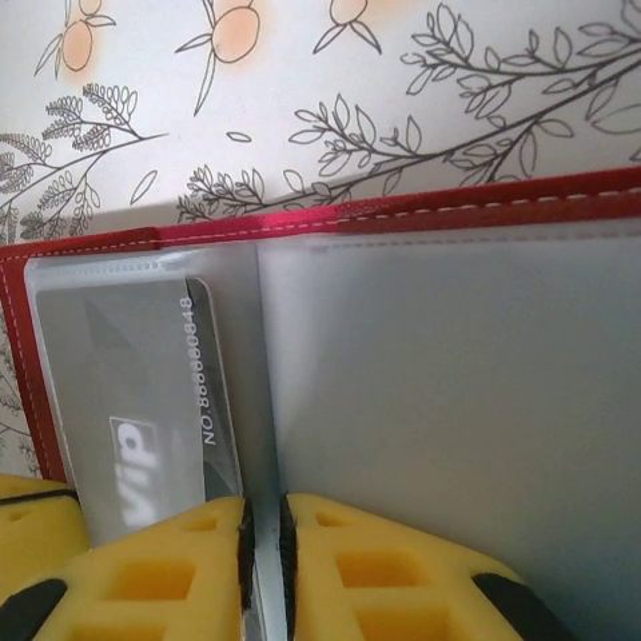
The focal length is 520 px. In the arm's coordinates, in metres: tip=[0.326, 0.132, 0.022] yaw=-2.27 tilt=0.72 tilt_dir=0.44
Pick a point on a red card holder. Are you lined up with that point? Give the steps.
Red card holder: at (637, 192)
Where the gripper would land if lowered vertically: (267, 518)
Gap right in the picture ≈ 0.051 m
Gap up in the picture ≈ 0.053 m
Picture right, in the arm's axes = (cos(yaw), sin(yaw)) = (cos(-2.27), sin(-2.27)) = (-0.644, -0.765)
Picture up, in the arm's axes = (-sin(yaw), cos(yaw)) = (0.765, -0.644)
Move = gap right * picture right + gap up * picture up = 0.051 * (-0.644, -0.765) + 0.053 * (0.765, -0.644) = (0.008, -0.073) m
Target = tip + move = (0.326, 0.132) + (0.008, -0.073) = (0.334, 0.059) m
Distance to move = sqrt(0.008^2 + (-0.073)^2) = 0.073 m
Lined up (within 0.02 m)? 0.073 >= 0.02, so no
